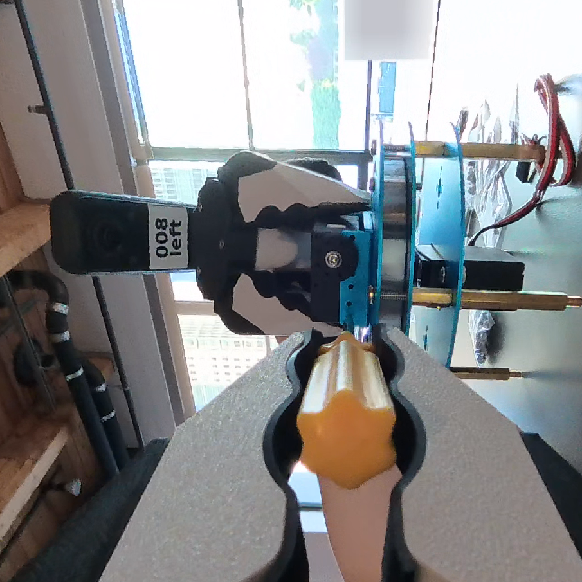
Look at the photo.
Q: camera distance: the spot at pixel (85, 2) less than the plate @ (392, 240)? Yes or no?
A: no
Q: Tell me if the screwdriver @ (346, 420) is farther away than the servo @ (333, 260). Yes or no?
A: no
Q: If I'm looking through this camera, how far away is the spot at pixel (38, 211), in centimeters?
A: 366.8cm
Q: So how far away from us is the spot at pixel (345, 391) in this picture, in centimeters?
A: 8.5cm
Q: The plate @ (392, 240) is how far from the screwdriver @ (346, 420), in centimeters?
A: 11.5cm
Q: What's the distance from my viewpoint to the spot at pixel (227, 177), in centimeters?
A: 31.7cm
